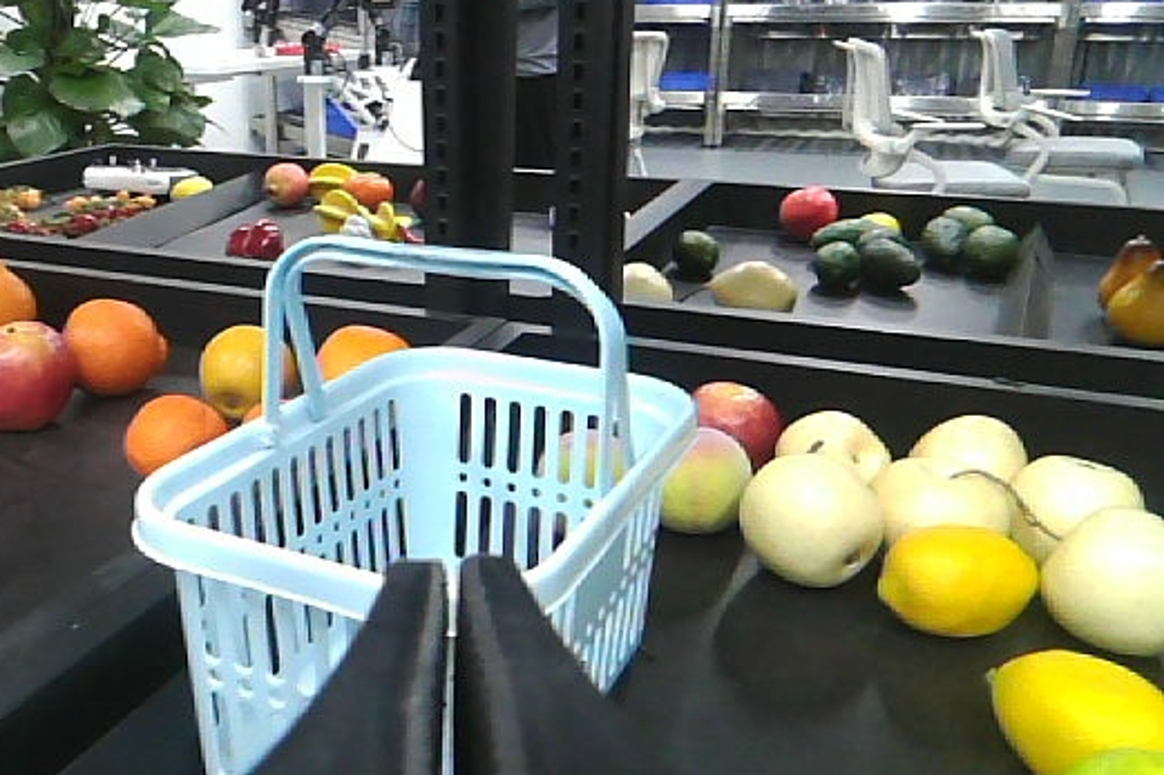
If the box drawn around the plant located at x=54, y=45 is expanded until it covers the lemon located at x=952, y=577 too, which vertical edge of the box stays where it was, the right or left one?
Left

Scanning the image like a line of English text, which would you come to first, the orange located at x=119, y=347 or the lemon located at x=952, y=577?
The orange

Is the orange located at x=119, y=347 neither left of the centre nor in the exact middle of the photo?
No

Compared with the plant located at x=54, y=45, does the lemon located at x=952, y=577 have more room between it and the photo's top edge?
Yes

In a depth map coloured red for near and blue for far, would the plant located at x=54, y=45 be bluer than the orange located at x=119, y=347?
Yes

